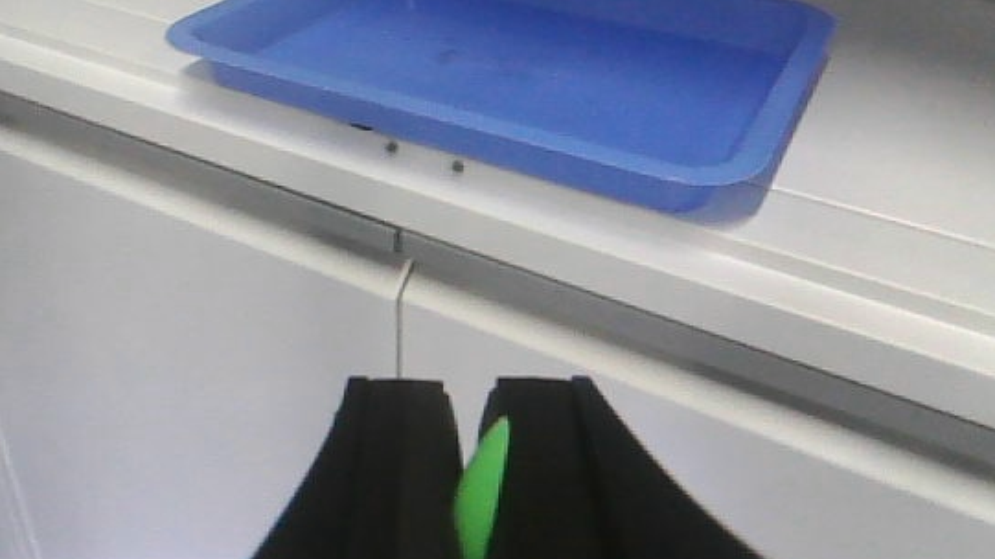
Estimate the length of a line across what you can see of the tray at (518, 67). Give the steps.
Real size ≈ 33.8 cm
Edges: (200, 11), (797, 117)
Size in pixels = √((797 - 200)² + (117 - 11)²) = 606 px
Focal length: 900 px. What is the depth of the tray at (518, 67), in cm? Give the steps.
Depth = focal length · real size / size in pixels = 900 · 33.8 / 606 = 50.2 cm
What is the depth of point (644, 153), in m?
0.463
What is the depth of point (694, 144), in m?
0.471
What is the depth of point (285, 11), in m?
0.578
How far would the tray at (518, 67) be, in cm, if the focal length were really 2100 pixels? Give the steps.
Depth = focal length · real size / size in pixels = 2100 · 33.8 / 606 = 117.1 cm
